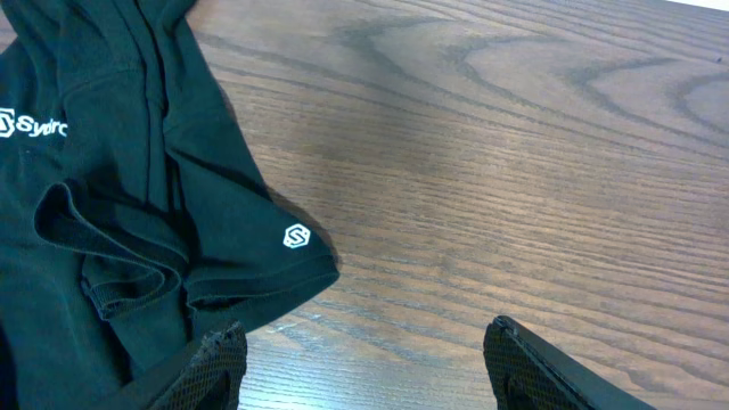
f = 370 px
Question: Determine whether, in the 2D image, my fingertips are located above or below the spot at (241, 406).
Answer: In the 2D image, the fingertips are above the spot at (241, 406).

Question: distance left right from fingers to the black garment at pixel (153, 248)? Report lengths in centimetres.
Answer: Centering the tool tip on the black garment at pixel (153, 248) calls for a sideways translation of 13.2 cm to the left.

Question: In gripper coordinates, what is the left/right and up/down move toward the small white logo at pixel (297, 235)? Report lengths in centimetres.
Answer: Aligning the claw with the small white logo at pixel (297, 235) in the tool frame takes 4.8 cm to the left and 6.0 cm down.

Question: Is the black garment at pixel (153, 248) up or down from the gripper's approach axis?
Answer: To aim directly at the black garment at pixel (153, 248), the end effector must shift, in its own frame, down.

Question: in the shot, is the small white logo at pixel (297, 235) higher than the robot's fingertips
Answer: Yes.

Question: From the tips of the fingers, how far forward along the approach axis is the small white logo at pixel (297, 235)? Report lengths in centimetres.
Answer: The approach-axis offset between the TCP and the small white logo at pixel (297, 235) is 15.2 cm.

